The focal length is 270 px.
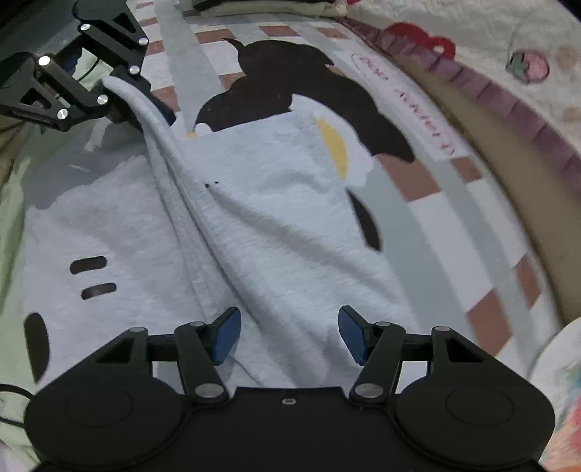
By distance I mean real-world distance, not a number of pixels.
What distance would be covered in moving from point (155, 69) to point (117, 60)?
0.937 ft

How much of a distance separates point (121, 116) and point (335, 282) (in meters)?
0.215

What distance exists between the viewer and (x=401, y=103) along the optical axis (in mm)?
388

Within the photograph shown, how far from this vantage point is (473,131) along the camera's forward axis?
0.358 metres

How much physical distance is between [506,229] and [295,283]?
0.346 m

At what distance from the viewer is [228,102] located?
1.034 feet

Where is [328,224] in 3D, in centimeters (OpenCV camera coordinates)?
(3.6, -2.3, 24.2)

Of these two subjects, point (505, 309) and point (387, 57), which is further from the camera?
point (387, 57)

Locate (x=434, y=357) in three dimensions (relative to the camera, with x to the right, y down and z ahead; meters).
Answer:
(0.043, 0.032, 0.066)

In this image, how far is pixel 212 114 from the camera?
0.992 ft

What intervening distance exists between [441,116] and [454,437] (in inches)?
20.85

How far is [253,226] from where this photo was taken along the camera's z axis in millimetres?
228

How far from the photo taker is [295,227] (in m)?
0.228

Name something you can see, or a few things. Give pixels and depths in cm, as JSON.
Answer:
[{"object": "checked blanket", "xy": [429, 203], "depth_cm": 29.7}, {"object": "pink lettering", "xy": [415, 108], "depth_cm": 39.0}, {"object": "grey garment", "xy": [275, 232], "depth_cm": 22.7}]

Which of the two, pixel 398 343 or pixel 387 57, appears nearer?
pixel 398 343

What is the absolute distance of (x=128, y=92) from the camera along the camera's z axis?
0.133 meters

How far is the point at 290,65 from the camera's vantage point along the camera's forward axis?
1.248 feet

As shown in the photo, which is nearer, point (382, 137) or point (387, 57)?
point (382, 137)
